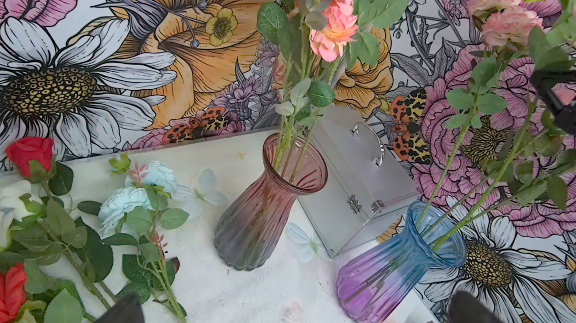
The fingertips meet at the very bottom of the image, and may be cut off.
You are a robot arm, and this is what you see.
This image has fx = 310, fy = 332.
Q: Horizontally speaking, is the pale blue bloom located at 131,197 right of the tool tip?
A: nope
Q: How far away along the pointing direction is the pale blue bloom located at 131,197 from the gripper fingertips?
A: 296 mm ahead.
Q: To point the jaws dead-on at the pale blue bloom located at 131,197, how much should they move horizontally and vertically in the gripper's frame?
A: It's 239 mm left and 185 mm down.
